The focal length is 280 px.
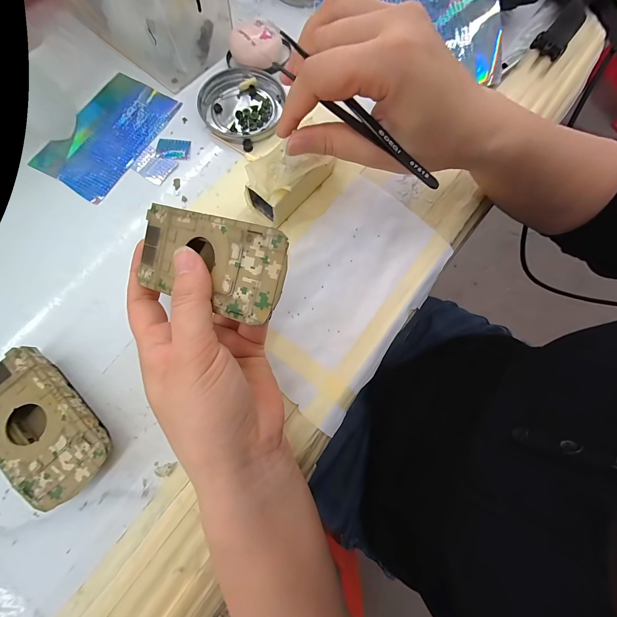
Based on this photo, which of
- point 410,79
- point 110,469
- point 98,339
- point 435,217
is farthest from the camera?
point 435,217

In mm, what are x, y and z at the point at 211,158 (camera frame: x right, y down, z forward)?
(-87, -135, 257)

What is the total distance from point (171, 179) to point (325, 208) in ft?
0.451

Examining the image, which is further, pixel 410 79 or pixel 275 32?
pixel 275 32

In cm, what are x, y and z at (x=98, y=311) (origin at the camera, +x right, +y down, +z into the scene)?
(-16.2, 0.2, 21.8)

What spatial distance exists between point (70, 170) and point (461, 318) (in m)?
0.468

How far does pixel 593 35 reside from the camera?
30.5 cm

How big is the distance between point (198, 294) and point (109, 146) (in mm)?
216

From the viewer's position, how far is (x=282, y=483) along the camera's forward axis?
5.98 inches

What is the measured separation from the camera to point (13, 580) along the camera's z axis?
0.176 meters

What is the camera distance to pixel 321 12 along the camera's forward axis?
15.5 centimetres

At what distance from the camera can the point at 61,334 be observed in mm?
211

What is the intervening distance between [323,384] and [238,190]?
178 millimetres

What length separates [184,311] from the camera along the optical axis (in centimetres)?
13.5

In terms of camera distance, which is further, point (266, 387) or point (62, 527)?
point (62, 527)

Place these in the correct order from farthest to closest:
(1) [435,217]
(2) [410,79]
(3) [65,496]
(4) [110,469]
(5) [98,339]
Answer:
(1) [435,217] > (5) [98,339] > (4) [110,469] > (3) [65,496] > (2) [410,79]

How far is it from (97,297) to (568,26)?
0.492 meters

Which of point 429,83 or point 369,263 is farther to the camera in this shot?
point 369,263

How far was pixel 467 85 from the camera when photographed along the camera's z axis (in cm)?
15.3

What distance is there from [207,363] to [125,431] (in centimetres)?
12.1

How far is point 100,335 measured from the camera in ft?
0.702

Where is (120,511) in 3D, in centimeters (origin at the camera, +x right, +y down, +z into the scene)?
(-12.5, 13.5, 18.7)

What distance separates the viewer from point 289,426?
0.198 meters
